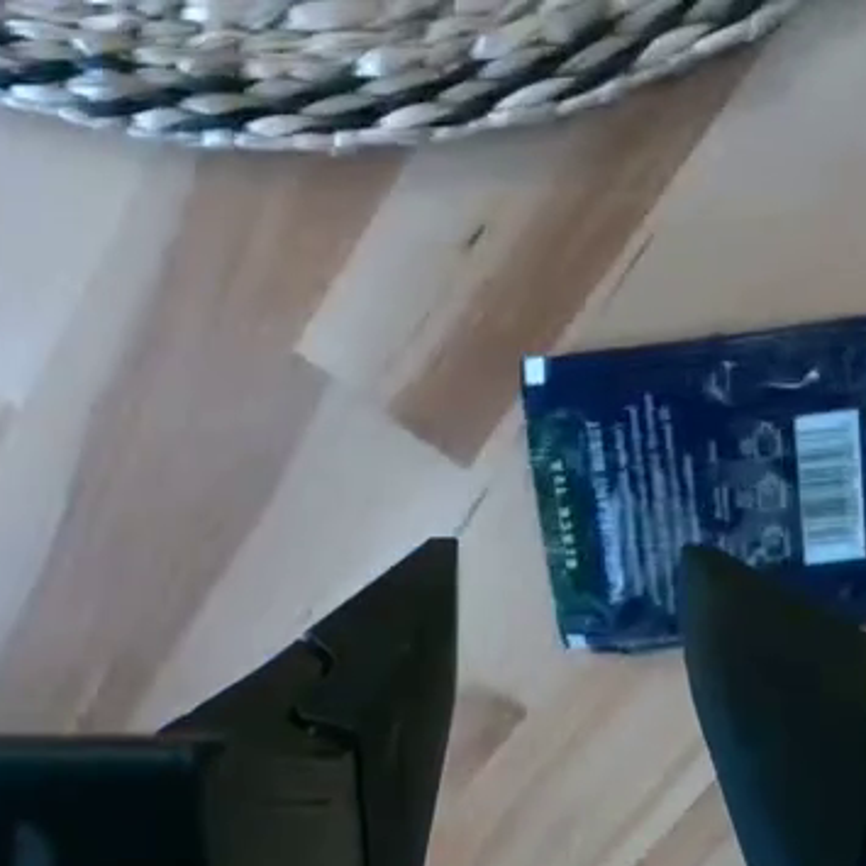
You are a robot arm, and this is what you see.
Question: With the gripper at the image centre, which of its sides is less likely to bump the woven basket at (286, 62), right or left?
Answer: Right.

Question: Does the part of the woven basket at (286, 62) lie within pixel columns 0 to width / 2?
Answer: Yes.

